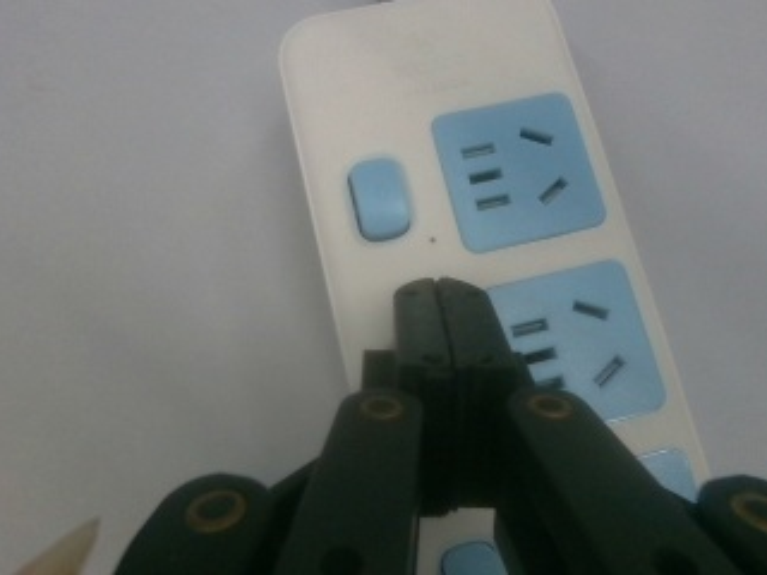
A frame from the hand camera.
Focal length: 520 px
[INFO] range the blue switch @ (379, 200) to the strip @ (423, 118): 23 mm
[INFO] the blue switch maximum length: 19 mm
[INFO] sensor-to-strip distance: 120 mm
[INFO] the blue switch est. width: 13 mm
